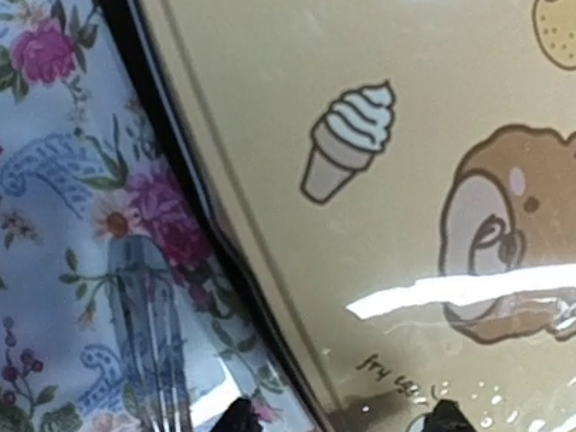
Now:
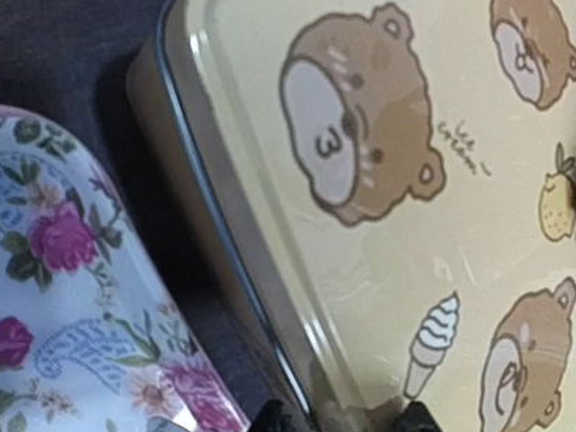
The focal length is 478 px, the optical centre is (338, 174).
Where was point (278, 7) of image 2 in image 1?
out of view
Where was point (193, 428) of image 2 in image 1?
[159, 269]
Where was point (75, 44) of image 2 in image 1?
out of view
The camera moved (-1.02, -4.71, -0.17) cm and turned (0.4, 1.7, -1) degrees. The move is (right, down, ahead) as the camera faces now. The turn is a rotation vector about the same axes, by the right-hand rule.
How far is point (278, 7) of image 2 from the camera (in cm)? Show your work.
In image 1: out of view, so can't triangulate
Depth by eye ≈ 7.6 cm
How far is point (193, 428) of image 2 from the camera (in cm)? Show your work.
In image 1: (159, 269)
Lens distortion: too large to triangulate
Depth by eye ≈ 11.9 cm
